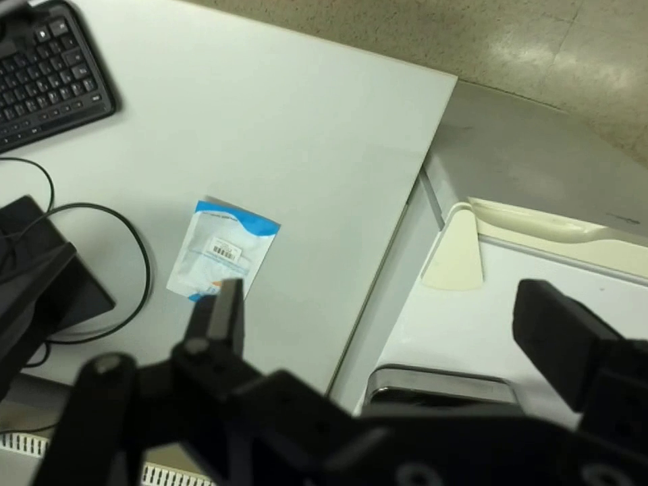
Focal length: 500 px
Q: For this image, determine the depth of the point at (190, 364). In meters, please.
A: Around 0.109 meters.
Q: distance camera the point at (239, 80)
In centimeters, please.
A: Estimated at 70.9 centimeters.
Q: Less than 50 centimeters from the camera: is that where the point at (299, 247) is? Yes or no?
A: No
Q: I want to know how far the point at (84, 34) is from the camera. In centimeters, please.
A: Depth: 68.4 centimeters.
